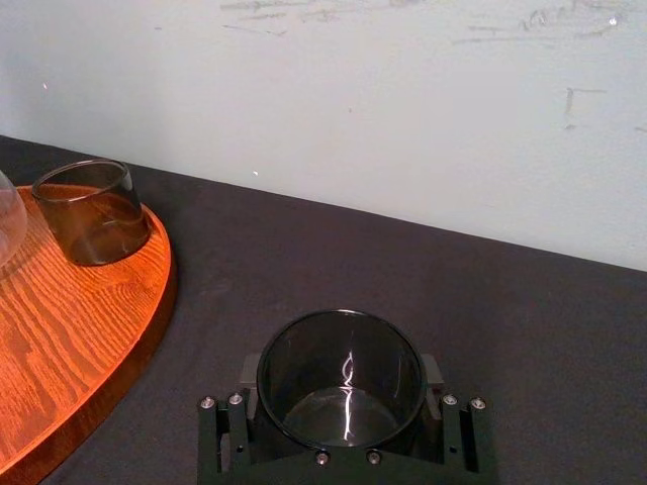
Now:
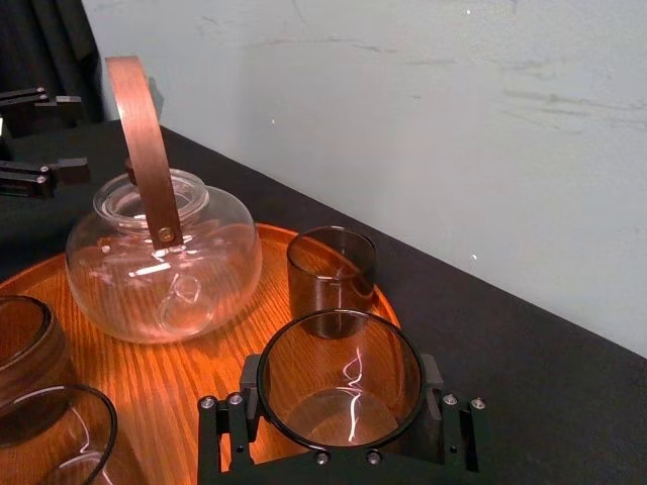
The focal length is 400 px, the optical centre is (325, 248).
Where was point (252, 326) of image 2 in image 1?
[23, 278]
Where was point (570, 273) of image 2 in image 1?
[322, 162]
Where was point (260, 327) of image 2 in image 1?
[33, 278]
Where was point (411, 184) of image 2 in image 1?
[184, 118]
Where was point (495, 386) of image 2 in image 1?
[259, 264]
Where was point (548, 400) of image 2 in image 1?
[302, 263]
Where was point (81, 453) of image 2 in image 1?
out of view
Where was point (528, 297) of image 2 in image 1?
[303, 195]
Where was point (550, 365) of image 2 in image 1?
[310, 238]
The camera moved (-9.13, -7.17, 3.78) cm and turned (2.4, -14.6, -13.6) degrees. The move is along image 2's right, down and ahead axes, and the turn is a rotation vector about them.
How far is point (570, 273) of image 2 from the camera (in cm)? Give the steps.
Match in image 1: (322, 162)
Lens distortion: small
Corrected for the turn = (322, 162) rotated by (-2.4, 14.6, 13.6) degrees = (444, 191)
Parallax in x = 444 - 570 = -126 px
Pixels from centre = 444 - 325 = 119 px
Depth = (focal length * move right - pixels from centre * move ahead) / parallax = (400 * (-9.13) - 119 * 3.78) / (-126) = (-3652 - 449.82) / (-126) = -4101.82 / (-126) = 32.6 cm
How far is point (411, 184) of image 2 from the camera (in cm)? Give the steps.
Match in image 1: (184, 118)
Lens distortion: small
Corrected for the turn = (184, 118) rotated by (-2.4, 14.6, 13.6) degrees = (321, 125)
Parallax in x = 321 - 411 = -90 px
Pixels from centre = 321 - 325 = -4 px
Depth = (focal length * move right - pixels from centre * move ahead) / parallax = (400 * (-9.13) - (-4) * 3.78) / (-90) = (-3652 - (-15.12)) / (-90) = -3636.88 / (-90) = 40.4 cm
